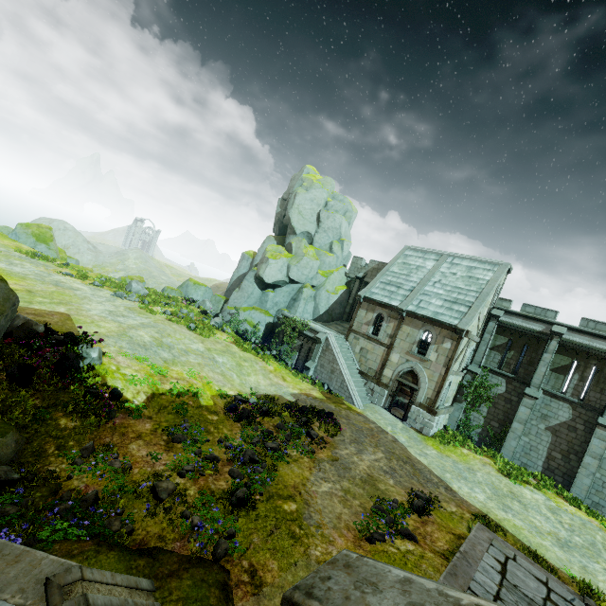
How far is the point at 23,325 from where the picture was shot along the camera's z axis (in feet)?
34.1

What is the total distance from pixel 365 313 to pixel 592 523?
17.1m

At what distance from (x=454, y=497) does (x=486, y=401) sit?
10455mm

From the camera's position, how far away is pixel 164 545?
685 cm

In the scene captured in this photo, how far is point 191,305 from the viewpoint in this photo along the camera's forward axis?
28203 mm

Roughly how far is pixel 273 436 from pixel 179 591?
283 inches

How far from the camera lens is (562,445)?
62.6 feet

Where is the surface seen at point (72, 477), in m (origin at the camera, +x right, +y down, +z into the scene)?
(-5.81, 4.41, 7.64)

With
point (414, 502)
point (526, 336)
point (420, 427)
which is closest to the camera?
point (414, 502)

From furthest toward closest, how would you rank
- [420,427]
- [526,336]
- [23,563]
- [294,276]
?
[294,276] > [526,336] > [420,427] > [23,563]

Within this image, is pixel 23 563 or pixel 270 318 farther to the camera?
pixel 270 318

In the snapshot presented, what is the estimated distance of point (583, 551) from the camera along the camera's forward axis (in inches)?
509

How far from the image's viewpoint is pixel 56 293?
17906 mm

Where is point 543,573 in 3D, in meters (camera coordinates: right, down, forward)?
(7.00, 7.88, 8.84)

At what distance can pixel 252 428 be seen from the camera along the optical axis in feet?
43.1

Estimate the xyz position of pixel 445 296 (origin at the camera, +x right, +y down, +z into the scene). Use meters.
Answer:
(10.55, -0.46, 22.42)

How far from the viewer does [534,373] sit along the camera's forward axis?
20.6 meters

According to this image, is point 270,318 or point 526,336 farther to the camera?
point 270,318

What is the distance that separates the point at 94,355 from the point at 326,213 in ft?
87.2

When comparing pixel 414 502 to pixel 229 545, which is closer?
pixel 229 545

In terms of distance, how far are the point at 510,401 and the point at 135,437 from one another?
23.3 metres

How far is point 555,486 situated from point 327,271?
23.5 metres

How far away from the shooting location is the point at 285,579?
23.3 ft
